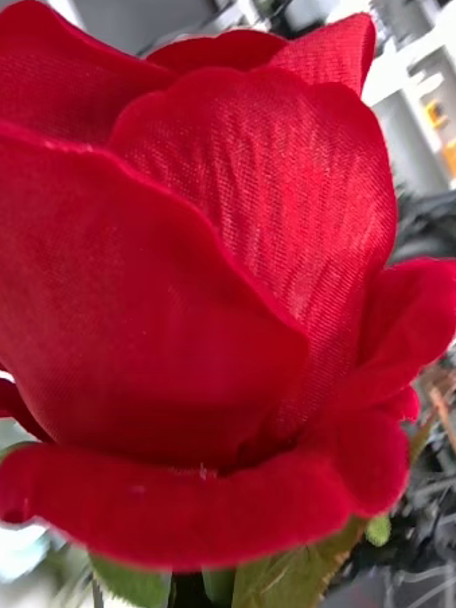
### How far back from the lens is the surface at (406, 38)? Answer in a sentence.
The camera sees the surface at (406, 38) at a depth of 5.09 m.

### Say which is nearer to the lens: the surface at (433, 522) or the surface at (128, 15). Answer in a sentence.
Of the two, the surface at (433, 522) and the surface at (128, 15), the one nearest the camera is the surface at (433, 522).

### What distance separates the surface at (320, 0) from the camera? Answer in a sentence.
Measured from the camera, the surface at (320, 0) is 2.02 m away.

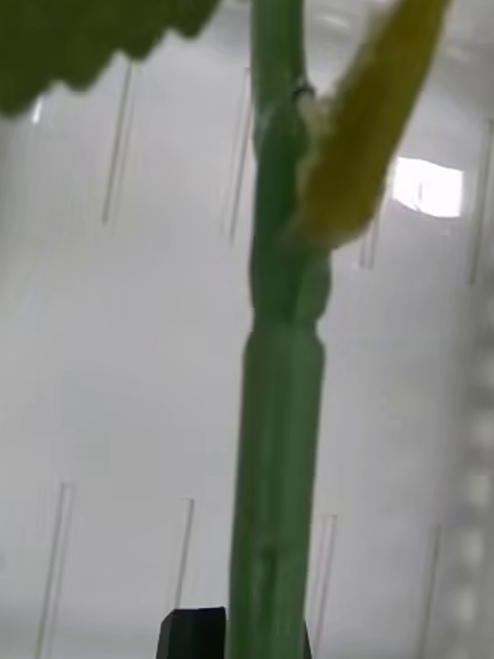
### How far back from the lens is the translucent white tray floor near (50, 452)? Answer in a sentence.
The camera sees the translucent white tray floor near (50, 452) at a depth of 0.23 m.

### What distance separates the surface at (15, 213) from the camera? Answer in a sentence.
Measured from the camera, the surface at (15, 213) is 0.23 m away.

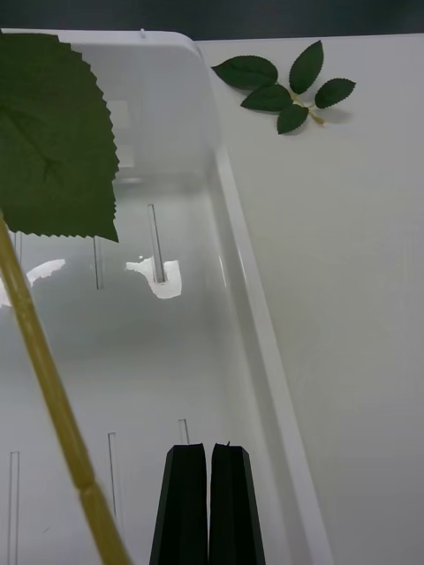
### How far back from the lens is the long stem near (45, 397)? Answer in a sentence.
The camera sees the long stem near (45, 397) at a depth of 0.23 m.

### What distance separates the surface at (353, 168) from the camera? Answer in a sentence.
Measured from the camera, the surface at (353, 168) is 0.36 m away.

